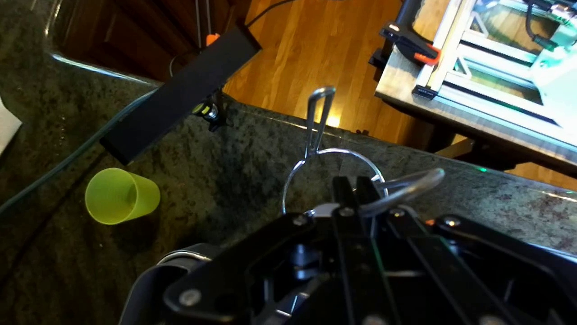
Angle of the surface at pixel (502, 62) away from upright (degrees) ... 83
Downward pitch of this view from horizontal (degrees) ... 80
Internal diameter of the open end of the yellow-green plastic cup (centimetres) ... 7.1
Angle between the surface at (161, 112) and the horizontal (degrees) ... 21
